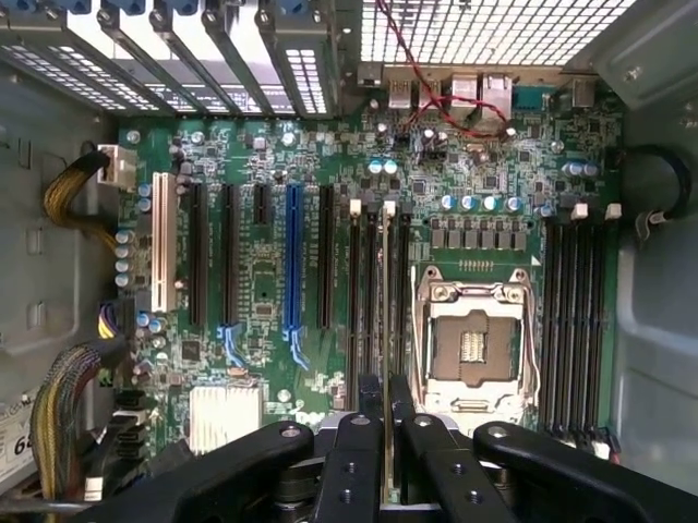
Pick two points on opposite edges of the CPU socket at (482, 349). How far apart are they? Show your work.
True span: about 6.8 cm
Edge pixels: (418, 349), (526, 349)
Span in pixels = 526 - 418 = 108 px
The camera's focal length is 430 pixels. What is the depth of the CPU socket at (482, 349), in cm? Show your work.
Distance from the camera = focal length * true span / span in pixels = 430 * 6.8 / 108 = 27.1 cm
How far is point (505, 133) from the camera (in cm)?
26.3
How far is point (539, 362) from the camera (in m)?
0.276
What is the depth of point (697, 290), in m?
0.215
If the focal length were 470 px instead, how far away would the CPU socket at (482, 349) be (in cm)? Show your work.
Distance from the camera = focal length * true span / span in pixels = 470 * 6.8 / 108 = 29.6 cm
